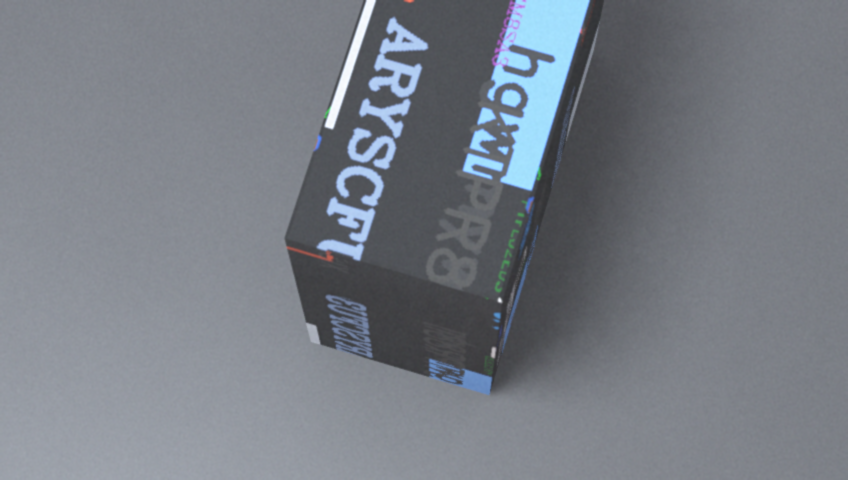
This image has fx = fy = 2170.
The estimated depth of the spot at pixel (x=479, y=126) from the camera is 42.2 centimeters.
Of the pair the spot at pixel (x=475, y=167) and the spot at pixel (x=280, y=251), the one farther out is the spot at pixel (x=280, y=251).
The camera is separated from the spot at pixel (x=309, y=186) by 41.9 centimeters.
